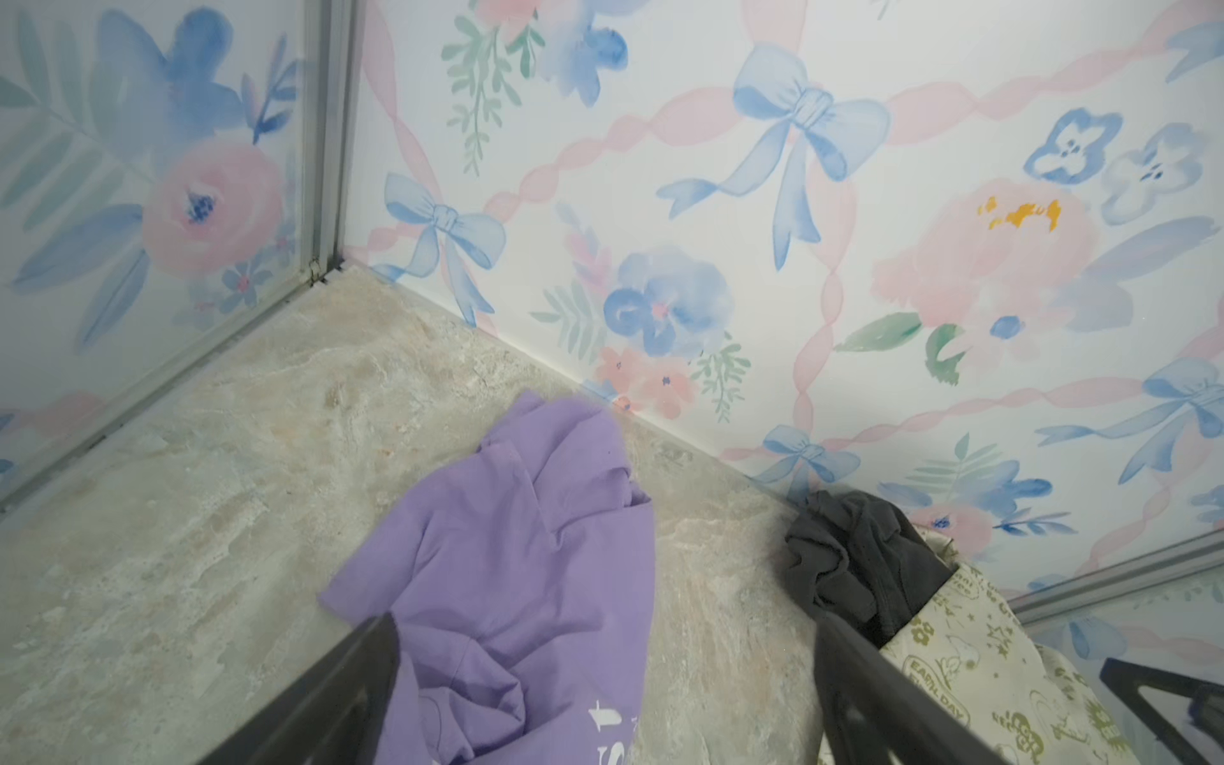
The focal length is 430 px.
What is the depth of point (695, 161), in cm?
42.3
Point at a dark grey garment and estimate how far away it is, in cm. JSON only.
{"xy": [860, 562], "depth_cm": 52.1}
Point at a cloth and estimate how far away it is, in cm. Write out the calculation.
Pixel: (529, 583)
Edge pixels: (333, 578), (655, 578)
Span in pixels = 655 - 333 = 322 px
Real span ~ 27.4 cm
Distance from the camera = focal length * real span / span in pixels = 430 * 27.4 / 322 = 36.6 cm
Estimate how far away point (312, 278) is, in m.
0.516
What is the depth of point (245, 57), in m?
0.336
